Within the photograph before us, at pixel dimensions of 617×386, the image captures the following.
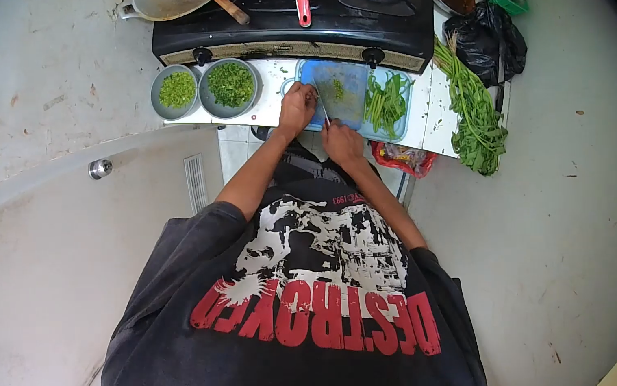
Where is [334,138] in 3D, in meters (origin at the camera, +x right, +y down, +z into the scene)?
(0.059, -0.126, 0.565)

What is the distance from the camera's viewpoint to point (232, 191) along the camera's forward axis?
1.329ft

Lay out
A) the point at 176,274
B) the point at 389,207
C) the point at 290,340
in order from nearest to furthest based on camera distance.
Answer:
the point at 290,340 → the point at 176,274 → the point at 389,207

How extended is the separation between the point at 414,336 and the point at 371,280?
9.4 centimetres

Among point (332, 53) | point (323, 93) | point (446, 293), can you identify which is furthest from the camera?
point (323, 93)

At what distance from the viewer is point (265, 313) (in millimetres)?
219

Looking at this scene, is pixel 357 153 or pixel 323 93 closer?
pixel 357 153

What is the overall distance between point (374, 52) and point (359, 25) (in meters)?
0.074

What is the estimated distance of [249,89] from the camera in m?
0.610

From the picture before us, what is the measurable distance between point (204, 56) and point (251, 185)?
0.384 meters

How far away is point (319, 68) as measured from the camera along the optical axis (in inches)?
23.24

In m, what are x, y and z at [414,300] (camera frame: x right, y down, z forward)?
(0.134, 0.128, 0.268)

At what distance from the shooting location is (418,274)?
304mm

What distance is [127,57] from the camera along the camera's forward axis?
1.438 ft

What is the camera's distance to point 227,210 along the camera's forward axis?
1.227ft

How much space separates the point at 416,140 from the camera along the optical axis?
0.651 m

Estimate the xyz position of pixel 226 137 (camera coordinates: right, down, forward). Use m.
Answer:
(-0.513, -0.358, 1.503)

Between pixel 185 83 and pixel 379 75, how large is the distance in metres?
0.534

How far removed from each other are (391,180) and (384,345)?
4.940 ft

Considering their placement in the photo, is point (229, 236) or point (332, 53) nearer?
point (229, 236)

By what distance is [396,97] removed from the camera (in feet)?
1.945

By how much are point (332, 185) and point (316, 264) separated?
193 mm
